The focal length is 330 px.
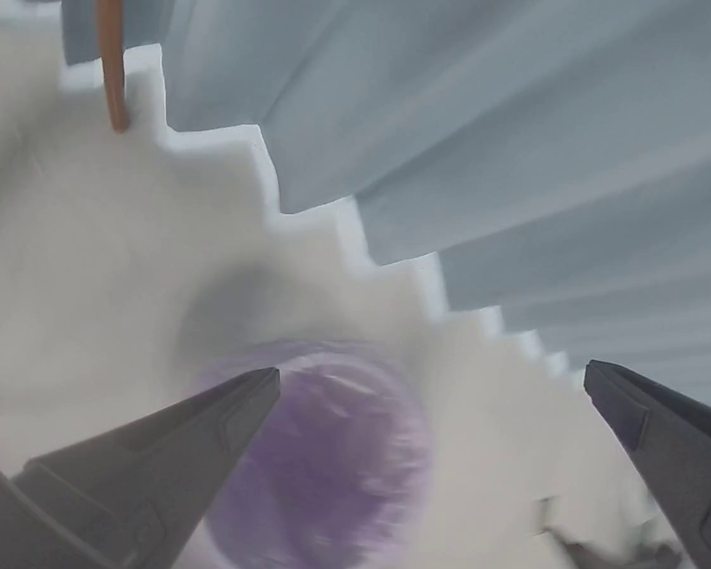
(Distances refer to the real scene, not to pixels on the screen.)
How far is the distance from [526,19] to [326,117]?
0.244 meters

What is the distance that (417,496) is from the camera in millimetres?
320

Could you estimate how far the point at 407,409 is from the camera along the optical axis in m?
0.311

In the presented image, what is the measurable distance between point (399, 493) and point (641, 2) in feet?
1.621

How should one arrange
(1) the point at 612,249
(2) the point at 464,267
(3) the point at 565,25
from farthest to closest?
(2) the point at 464,267, (1) the point at 612,249, (3) the point at 565,25

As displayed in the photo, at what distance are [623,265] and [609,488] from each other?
1.411 meters

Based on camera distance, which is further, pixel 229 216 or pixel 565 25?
pixel 229 216

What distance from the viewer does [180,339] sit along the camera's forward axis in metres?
0.442

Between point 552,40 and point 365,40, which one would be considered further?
point 365,40

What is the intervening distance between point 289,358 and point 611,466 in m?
1.619

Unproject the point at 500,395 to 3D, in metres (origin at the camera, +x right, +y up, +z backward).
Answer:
(0.347, -0.290, -0.767)

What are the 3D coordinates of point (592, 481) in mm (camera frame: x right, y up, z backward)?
(848, -827, -1006)

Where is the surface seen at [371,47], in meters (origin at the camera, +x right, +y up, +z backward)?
(0.006, 0.218, -0.255)

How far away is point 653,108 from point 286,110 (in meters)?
0.430

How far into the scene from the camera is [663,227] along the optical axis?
0.302 metres

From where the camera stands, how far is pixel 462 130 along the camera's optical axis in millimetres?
340

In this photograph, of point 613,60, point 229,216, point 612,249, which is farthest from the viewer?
point 229,216

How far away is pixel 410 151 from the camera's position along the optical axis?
388 millimetres

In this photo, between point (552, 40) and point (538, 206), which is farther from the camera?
point (538, 206)

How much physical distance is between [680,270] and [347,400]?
43.7cm

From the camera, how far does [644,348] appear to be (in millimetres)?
649

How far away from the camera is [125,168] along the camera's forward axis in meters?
0.411

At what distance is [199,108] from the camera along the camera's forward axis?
0.384 meters
